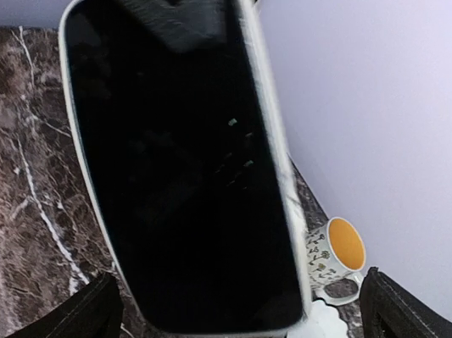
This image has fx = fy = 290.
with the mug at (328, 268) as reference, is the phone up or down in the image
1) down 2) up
2

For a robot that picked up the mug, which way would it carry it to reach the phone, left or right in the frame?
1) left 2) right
1

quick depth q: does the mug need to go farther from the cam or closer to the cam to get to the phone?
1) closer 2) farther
1

